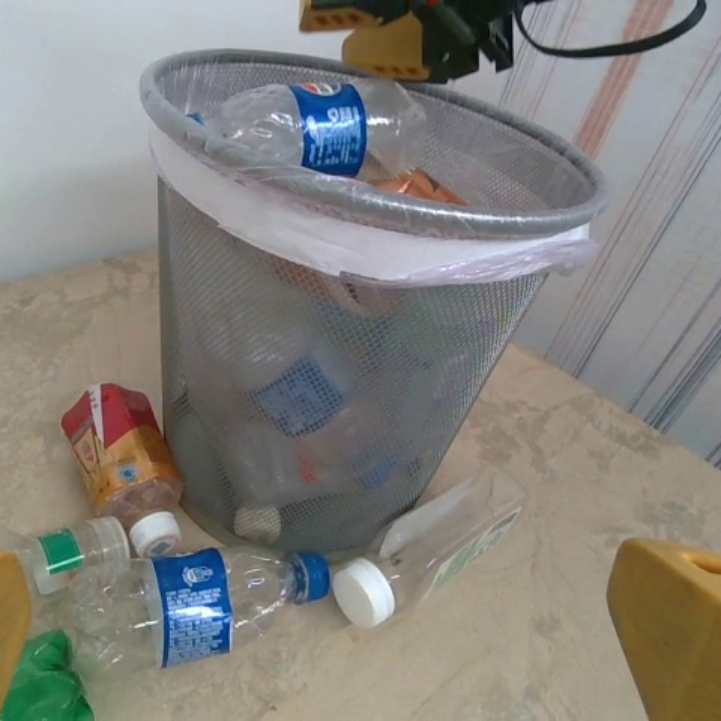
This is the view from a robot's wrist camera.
Any idea how wide the blue label at pixel (191, 582) is? 3.9 cm
Quick question, how long is the blue label at pixel (191, 582)? 5.7 cm
Compute the norm of the vector from the blue label at pixel (191, 582) to the bin at pixel (325, 379). 14.9 cm
